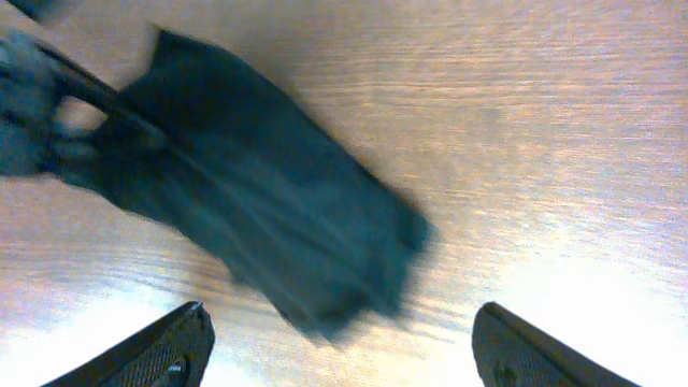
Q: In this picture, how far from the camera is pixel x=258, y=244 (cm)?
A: 28.3
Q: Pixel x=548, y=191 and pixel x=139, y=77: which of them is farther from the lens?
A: pixel x=139, y=77
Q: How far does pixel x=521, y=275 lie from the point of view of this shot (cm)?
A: 23.3
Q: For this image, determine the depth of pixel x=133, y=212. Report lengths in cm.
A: 31.7
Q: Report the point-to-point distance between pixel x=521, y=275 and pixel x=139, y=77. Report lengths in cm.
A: 35.8
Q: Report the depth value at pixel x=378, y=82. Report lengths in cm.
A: 26.4
